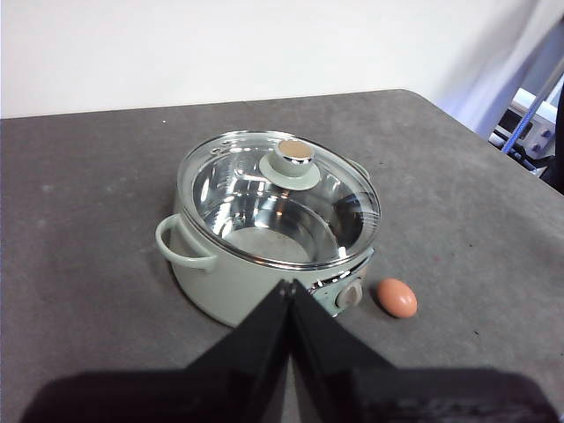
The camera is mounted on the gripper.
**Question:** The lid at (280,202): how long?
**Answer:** Roughly 23.3 centimetres.

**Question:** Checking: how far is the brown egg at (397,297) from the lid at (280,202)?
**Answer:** Roughly 20.1 centimetres.

